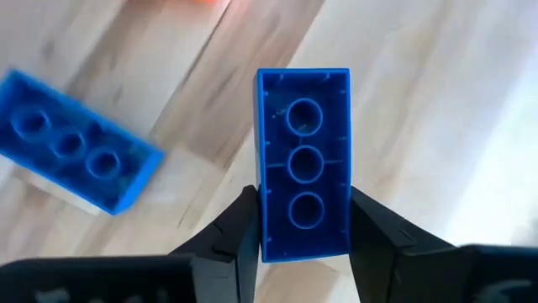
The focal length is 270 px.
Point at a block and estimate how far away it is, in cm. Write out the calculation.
Position in the image: (301, 96)
Endpoints: (301, 69), (304, 258)
Span in the image = sqrt((304 - 301)^2 + (258 - 69)^2) = 189 px
Actual span: about 6.1 cm
Depth = focal length * actual span / span in the image = 270 * 6.1 / 189 = 8.7 cm
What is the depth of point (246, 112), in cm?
14.8
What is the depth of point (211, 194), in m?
0.143
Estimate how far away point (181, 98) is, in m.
0.142
